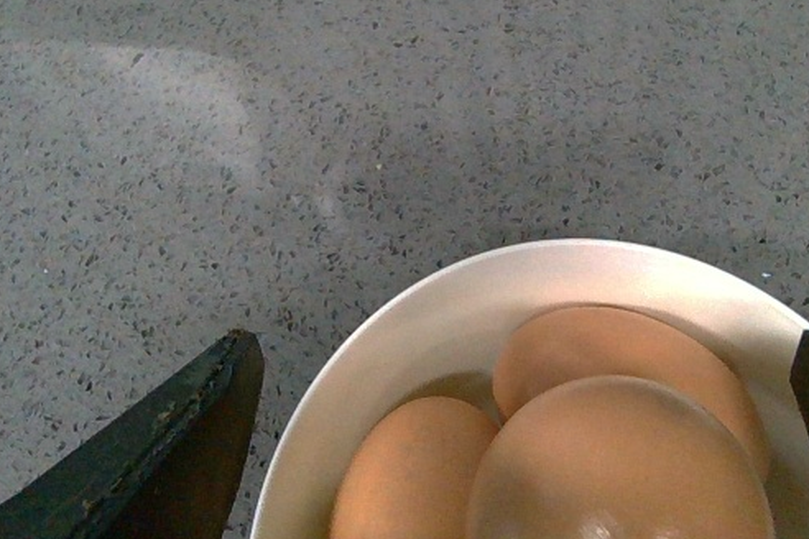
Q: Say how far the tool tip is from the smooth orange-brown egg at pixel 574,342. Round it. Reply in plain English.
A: It's 3 centimeters.
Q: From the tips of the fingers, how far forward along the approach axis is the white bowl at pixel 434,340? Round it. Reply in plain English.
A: Roughly 3 centimeters ahead of the tips.
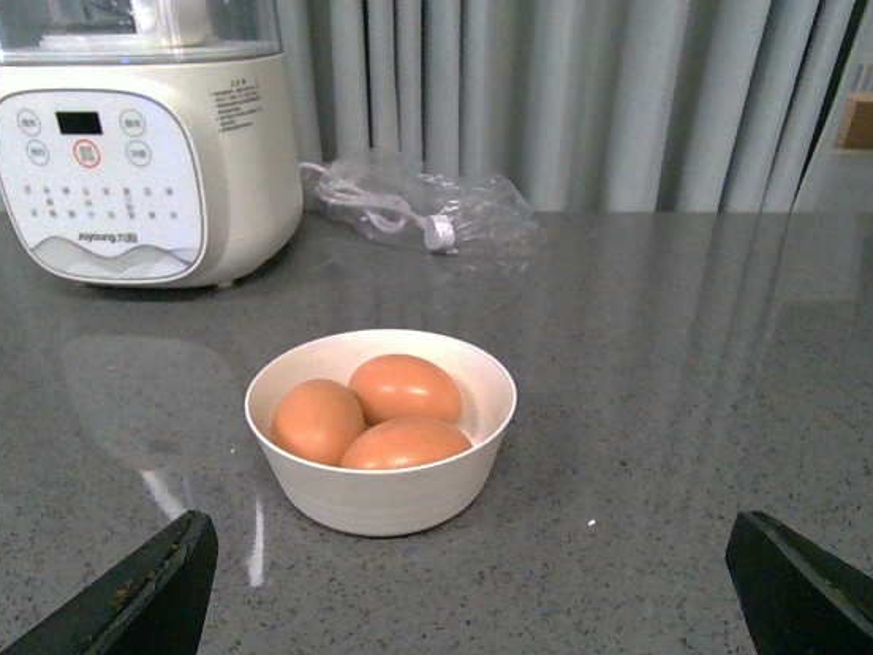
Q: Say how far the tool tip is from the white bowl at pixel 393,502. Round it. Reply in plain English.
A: It's 14 centimeters.
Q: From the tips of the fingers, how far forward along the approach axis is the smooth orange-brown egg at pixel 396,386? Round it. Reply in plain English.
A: Roughly 18 centimeters ahead of the tips.
